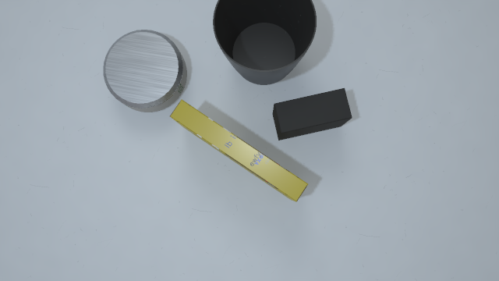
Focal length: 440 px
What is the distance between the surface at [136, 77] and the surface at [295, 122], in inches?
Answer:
6.9
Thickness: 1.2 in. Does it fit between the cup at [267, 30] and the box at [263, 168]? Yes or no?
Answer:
yes
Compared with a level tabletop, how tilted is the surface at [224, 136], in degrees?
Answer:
0
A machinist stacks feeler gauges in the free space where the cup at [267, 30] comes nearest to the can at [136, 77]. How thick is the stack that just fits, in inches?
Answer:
1.9
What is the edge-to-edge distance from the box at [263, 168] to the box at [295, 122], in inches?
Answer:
1.1
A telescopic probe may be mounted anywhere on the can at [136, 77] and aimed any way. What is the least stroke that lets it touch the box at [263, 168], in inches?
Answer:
0.9
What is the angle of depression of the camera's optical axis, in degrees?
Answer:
83
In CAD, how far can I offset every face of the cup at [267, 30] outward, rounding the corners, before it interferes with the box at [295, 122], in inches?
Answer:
1.0
